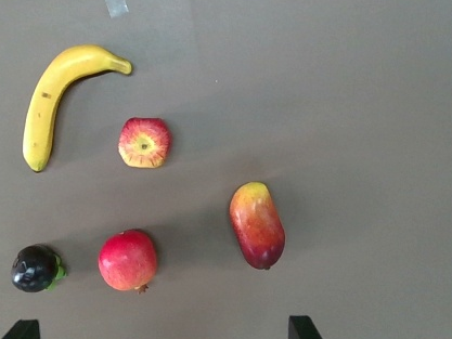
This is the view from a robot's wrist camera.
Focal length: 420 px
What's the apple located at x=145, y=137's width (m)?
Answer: 0.062 m
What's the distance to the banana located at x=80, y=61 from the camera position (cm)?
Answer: The camera is 51.6 cm from the banana located at x=80, y=61.
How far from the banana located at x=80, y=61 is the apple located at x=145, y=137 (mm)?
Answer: Around 124 mm, point to point.
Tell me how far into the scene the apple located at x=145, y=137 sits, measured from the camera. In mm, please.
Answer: Looks like 511 mm.
